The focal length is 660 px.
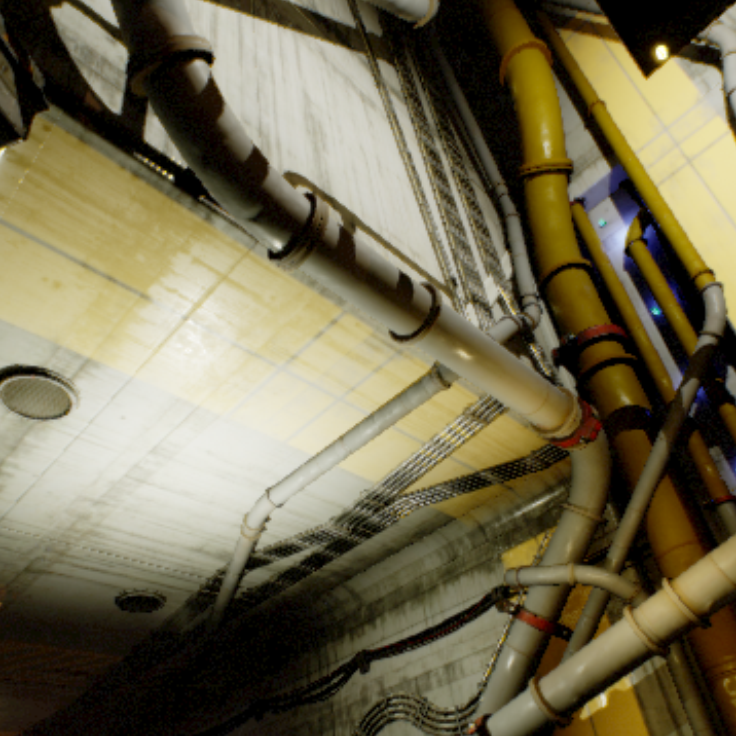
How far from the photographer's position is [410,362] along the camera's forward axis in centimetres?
752

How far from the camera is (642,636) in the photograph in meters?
6.66

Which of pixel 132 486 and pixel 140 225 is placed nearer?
pixel 140 225

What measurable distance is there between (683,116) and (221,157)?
897 centimetres

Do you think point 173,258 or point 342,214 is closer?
point 173,258

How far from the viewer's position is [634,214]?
11609 mm

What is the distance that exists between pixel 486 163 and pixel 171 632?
10774mm

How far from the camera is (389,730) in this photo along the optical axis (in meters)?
9.89

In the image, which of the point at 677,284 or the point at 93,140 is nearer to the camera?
the point at 93,140

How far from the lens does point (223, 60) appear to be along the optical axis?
7.51 metres

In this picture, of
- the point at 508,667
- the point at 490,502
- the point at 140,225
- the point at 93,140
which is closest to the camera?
the point at 93,140

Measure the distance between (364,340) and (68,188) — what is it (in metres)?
3.09

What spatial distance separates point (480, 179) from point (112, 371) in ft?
29.6

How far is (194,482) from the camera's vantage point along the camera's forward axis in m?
8.69

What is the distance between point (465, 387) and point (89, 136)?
4.67m

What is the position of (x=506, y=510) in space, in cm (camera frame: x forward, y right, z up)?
(1005, 217, -227)

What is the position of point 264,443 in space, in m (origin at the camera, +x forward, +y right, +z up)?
(8.26, -1.31, -0.98)

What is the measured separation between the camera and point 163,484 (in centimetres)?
864

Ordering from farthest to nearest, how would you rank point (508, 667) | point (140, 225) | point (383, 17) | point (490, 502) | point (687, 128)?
point (383, 17) > point (687, 128) > point (490, 502) > point (508, 667) > point (140, 225)

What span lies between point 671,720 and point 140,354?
23.9 ft

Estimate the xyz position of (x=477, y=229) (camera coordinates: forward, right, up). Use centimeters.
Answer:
(1092, 176, 213)

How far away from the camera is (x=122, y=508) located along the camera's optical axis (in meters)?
8.94

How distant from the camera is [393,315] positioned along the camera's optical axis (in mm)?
6183
